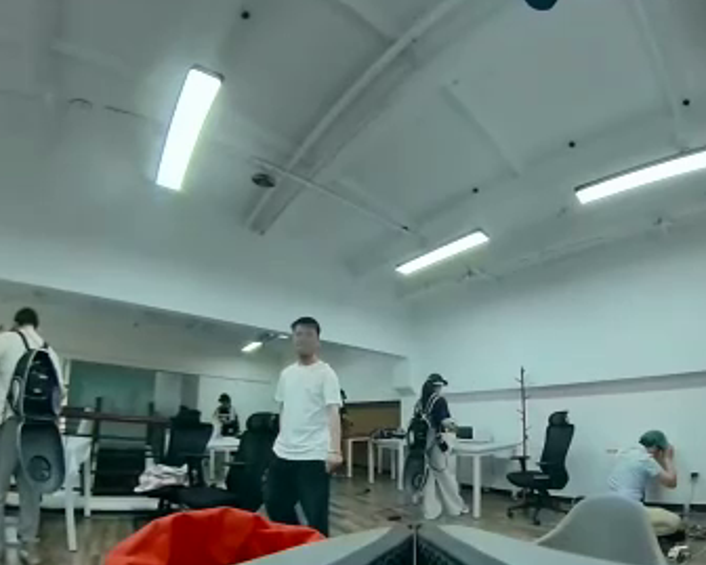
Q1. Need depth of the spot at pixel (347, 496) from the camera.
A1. Approximately 3.46m

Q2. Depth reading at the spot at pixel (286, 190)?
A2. Approximately 3.50m

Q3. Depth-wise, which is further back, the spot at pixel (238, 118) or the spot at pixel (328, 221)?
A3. The spot at pixel (328, 221)

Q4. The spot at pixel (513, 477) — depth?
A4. Approximately 2.54m

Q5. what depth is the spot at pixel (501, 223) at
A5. Approximately 3.48m

